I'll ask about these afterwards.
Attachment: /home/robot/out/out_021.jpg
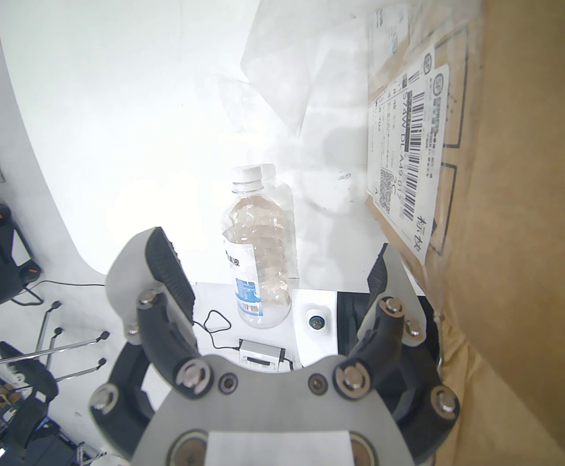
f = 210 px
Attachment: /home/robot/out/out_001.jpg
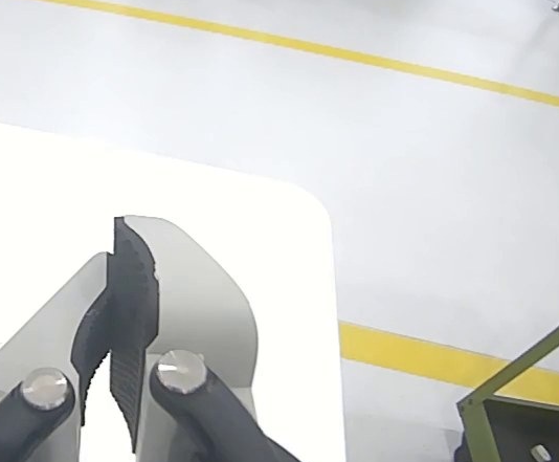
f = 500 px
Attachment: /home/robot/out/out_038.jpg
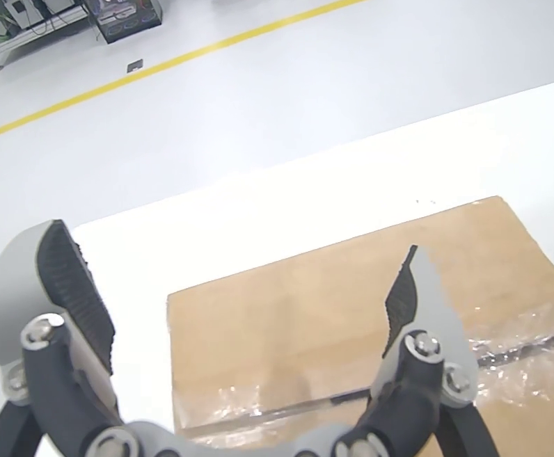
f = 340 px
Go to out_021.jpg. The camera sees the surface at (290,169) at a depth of 23 cm.
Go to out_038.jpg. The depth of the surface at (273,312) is 28 cm.
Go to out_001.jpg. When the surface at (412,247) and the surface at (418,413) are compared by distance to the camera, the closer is the surface at (418,413).
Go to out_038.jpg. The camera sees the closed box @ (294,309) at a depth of 28 cm.
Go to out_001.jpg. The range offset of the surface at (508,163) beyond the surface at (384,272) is 57 cm.
